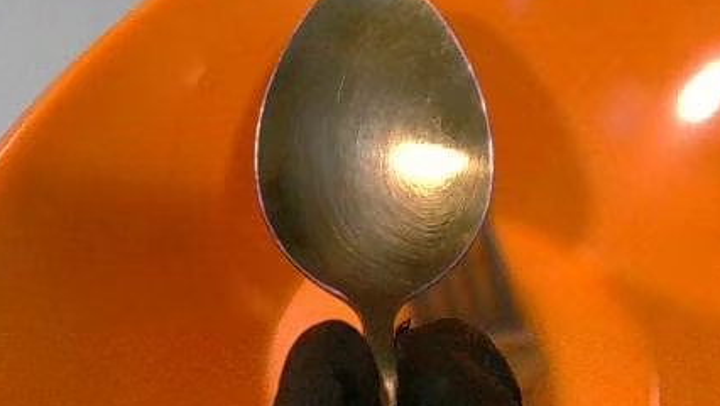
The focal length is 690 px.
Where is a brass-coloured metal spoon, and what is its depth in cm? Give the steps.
Location: (374, 154)
Edge pixels: (257, 137), (473, 237)
Apparent span = √((473 - 257)² + (237 - 137)²) = 238 px
True span ≈ 4.1 cm
Distance = focal length × true span / apparent span = 690 × 4.1 / 238 = 11.9 cm
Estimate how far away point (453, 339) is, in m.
0.090
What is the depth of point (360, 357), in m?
0.087
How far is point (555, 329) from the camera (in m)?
0.165
